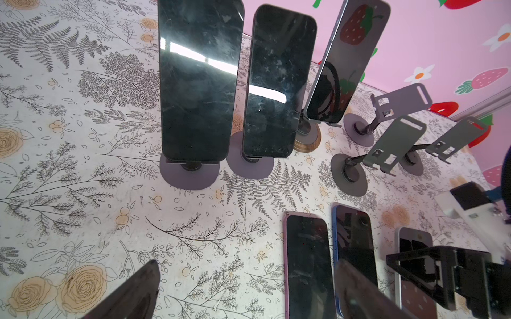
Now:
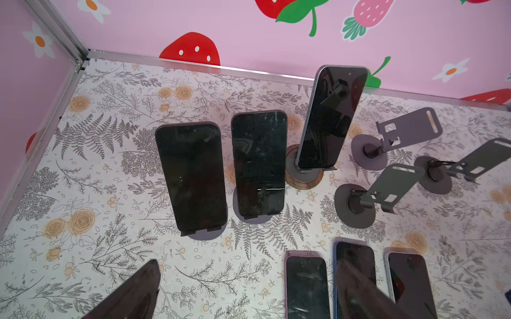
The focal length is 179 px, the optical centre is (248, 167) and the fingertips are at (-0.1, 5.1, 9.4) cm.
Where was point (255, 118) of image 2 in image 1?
[283, 18]
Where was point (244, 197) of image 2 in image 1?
[252, 127]
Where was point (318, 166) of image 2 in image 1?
[324, 118]
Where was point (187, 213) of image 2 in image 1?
[180, 131]
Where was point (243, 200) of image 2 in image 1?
[250, 132]
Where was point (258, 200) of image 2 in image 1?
[267, 136]
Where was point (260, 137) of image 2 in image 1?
[285, 46]
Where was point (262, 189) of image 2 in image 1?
[274, 120]
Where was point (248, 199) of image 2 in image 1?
[256, 132]
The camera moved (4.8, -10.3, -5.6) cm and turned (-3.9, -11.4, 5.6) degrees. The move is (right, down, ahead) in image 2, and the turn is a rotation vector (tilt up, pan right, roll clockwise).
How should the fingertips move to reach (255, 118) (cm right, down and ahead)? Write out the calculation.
Same point in image 1: (283, 18)
Lens distortion: small
Corrected for the turn = (283, 18) rotated by (3.9, 11.4, -5.6) degrees = (308, -18)
Shift in y = -18 - 118 = -136 px
Pixels from centre = -18 - 167 = -185 px
Depth = (focal length * move down - pixels from centre * move ahead) / shift = (179 * (-10.3) - (-185) * (-5.6)) / (-136) = (-1843.7 - 1036) / (-136) = -2879.7 / (-136) = 21.2 cm
Right of the camera ~ 0.8 cm
Down from the camera ~ -5.3 cm
From the fingertips = (right, down, depth) - fingertips = (0.8, -5.3, 21.2) - (-0.1, 5.1, 9.4) = (0.9, -10.4, 11.8) cm
Between the fingers? no
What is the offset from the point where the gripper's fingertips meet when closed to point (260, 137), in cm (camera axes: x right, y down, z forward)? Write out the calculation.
Same point in image 1: (285, 46)
Lens distortion: small
Corrected for the turn = (285, 46) rotated by (3.9, 11.4, -5.6) degrees = (313, 14)
Shift in y = 14 - 137 = -123 px
Pixels from centre = 14 - 167 = -153 px
Depth = (focal length * move down - pixels from centre * move ahead) / shift = (179 * (-10.3) - (-153) * (-5.6)) / (-123) = (-1843.7 - 856.8) / (-123) = -2700.5 / (-123) = 22.0 cm
Right of the camera ~ 1.6 cm
Down from the camera ~ -3.4 cm
From the fingertips = (right, down, depth) - fingertips = (1.6, -3.4, 22.0) - (-0.1, 5.1, 9.4) = (1.7, -8.5, 12.6) cm
Between the fingers? no
